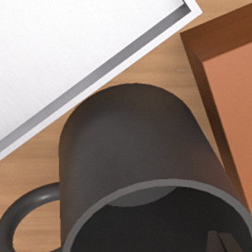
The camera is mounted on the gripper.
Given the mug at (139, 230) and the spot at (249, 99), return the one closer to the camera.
The spot at (249, 99).
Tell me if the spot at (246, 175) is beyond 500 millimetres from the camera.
No.
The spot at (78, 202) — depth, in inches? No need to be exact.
8 inches.
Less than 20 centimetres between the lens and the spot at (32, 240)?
No.
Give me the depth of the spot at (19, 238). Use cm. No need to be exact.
31 centimetres.
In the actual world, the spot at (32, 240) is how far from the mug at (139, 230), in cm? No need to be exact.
7 centimetres.
